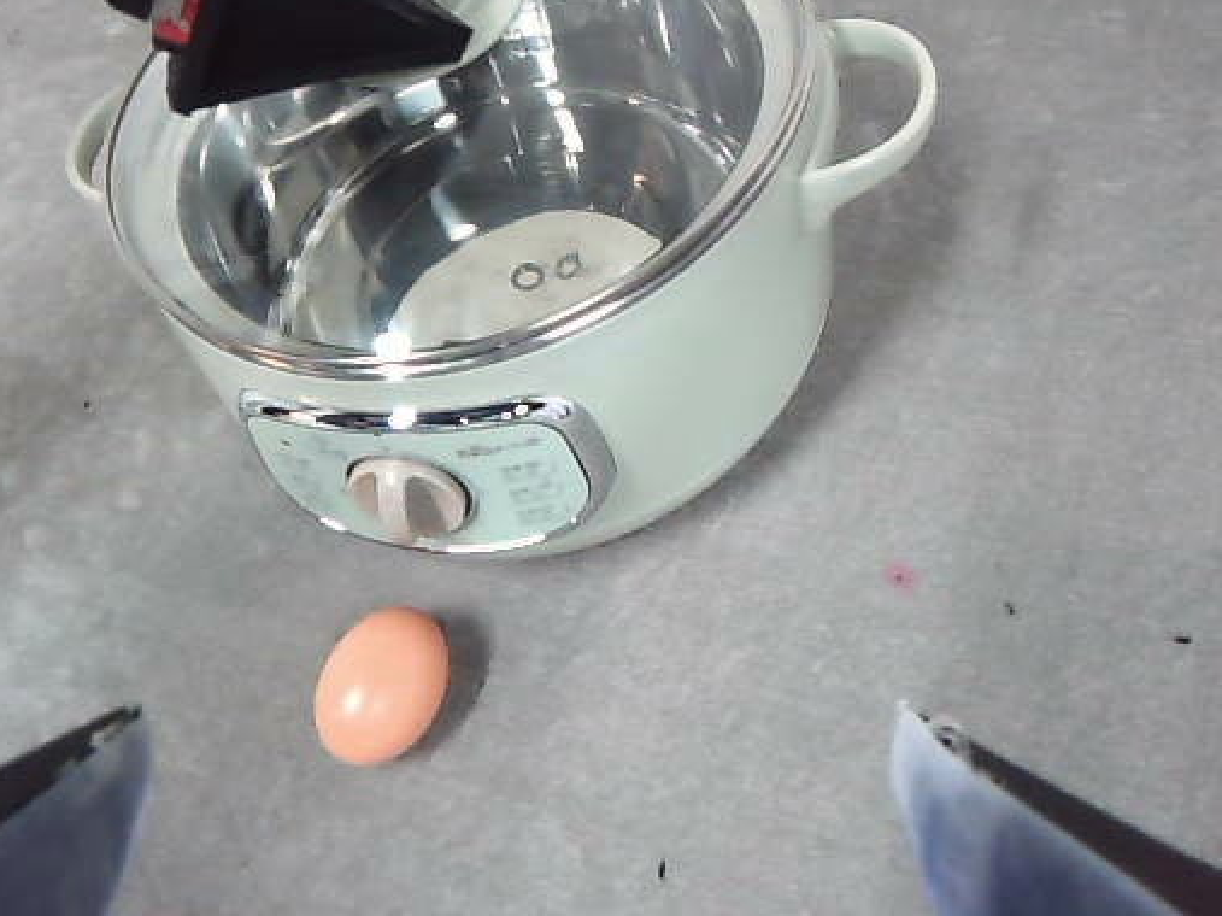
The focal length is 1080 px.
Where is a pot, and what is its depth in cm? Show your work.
Location: (721, 413)
Endpoints: (191, 352), (917, 148)
Span in the image = √((917 − 191)² + (352 − 148)²) = 754 px
Physical span ≈ 23.2 cm
Distance from the camera = focal length × physical span ÷ span in the image = 1080 × 23.2 ÷ 754 = 33.2 cm
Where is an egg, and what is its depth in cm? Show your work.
Location: (379, 688)
Endpoints: (382, 611), (382, 762)
Span in the image = 762 − 611 = 151 px
Physical span ≈ 5.3 cm
Distance from the camera = focal length × physical span ÷ span in the image = 1080 × 5.3 ÷ 151 = 37.9 cm
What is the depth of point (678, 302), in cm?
31.3
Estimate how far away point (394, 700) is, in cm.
37.1
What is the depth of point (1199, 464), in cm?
38.1
